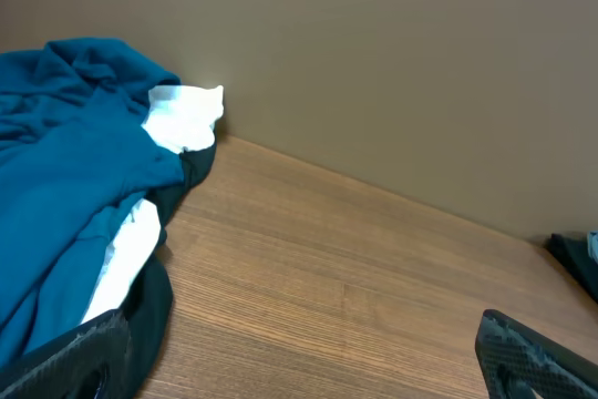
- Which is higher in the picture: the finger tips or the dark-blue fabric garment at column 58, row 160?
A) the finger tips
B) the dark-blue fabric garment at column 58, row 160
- B
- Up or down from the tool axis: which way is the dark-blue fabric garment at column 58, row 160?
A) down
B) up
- A
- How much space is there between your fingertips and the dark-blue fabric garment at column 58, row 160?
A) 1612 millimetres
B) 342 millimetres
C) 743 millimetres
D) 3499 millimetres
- B
